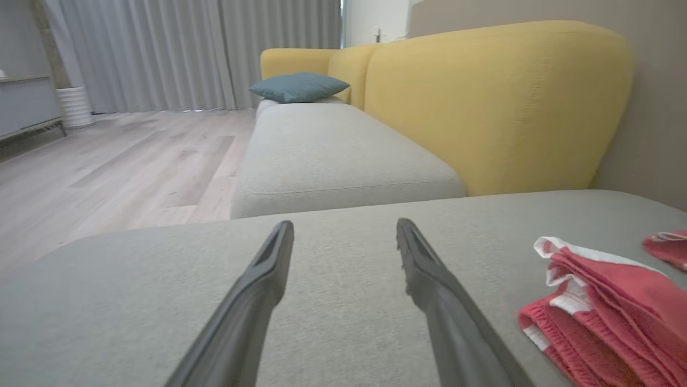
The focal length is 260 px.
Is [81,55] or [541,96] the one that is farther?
[81,55]

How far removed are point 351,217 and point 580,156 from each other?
595 mm

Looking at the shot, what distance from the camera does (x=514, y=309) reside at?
23.2cm

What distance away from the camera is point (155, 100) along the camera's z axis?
3.15 metres

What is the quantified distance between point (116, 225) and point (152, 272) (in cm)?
99.9

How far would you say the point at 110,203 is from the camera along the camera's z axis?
1158mm

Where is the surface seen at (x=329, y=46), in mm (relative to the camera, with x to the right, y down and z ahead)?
(-175, -2017, 3295)

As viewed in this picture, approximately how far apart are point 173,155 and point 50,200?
2.308ft

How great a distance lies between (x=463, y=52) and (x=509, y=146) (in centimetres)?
31.1

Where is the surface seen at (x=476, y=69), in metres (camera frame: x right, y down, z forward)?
(0.331, -0.339, 0.640)

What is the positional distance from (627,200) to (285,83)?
1.60 metres

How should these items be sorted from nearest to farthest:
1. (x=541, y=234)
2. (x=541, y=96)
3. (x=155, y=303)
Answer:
(x=155, y=303), (x=541, y=234), (x=541, y=96)

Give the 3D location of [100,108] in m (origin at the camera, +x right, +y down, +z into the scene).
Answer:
(-2.966, -1.180, 3.053)

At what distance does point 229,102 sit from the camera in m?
3.31

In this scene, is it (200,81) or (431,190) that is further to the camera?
(200,81)

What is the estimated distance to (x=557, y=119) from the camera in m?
0.53

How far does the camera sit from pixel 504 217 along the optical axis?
14.96 inches

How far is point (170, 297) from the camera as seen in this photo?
0.25 meters

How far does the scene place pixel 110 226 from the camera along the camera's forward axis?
99.7 centimetres

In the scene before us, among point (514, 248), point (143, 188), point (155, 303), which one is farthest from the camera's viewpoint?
point (143, 188)

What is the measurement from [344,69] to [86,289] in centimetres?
196.2

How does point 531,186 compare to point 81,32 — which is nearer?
point 531,186

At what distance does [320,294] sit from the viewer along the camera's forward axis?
24.7cm
